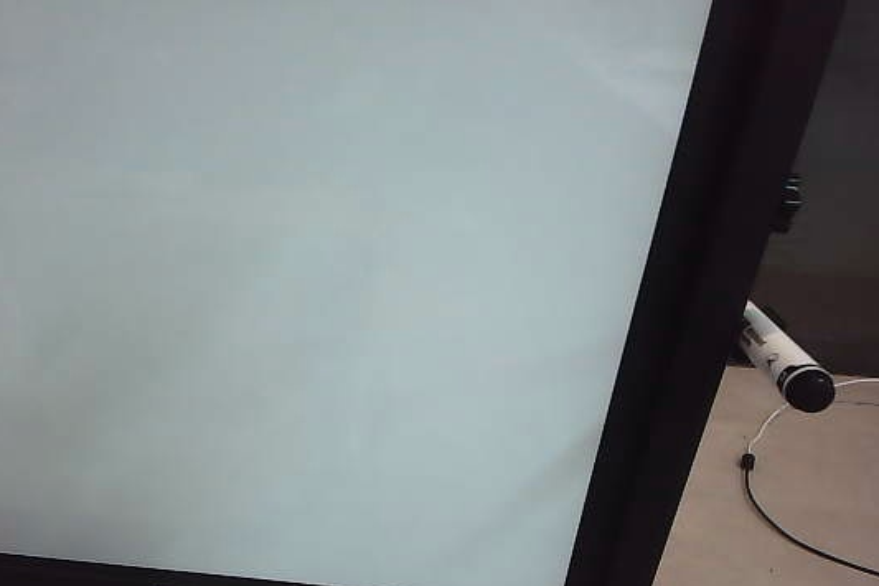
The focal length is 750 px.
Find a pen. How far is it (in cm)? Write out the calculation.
Location: (784, 357)
Opposite edges: (769, 374), (797, 344)
Apparent span = sqrt((797 - 769)**2 + (374 - 344)**2) = 41 px
True span ~ 1.5 cm
Distance from the camera = focal length * true span / apparent span = 750 * 1.5 / 41 = 27.4 cm
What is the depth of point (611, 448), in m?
0.33
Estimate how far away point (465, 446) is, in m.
0.34
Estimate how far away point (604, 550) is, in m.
0.36
